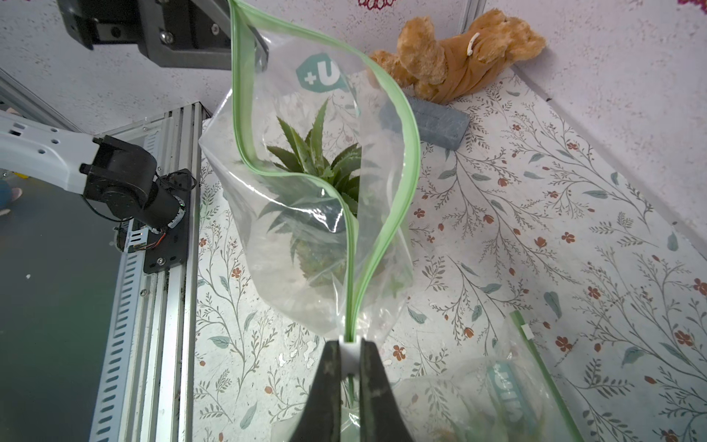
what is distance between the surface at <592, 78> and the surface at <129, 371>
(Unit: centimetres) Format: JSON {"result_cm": 87}
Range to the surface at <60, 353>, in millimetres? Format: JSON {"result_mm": 375}
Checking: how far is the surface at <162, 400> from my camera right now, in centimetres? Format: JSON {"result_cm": 33}
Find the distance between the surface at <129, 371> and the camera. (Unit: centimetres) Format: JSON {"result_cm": 35}
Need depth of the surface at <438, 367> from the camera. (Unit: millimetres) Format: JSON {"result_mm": 315}
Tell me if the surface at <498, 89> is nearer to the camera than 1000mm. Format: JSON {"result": true}
